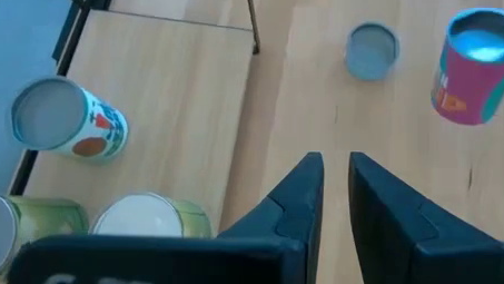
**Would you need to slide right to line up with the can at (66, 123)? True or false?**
false

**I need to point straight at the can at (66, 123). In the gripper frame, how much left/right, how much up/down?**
8.2 inches left; 2.4 inches down

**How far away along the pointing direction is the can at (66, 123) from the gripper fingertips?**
7.1 inches

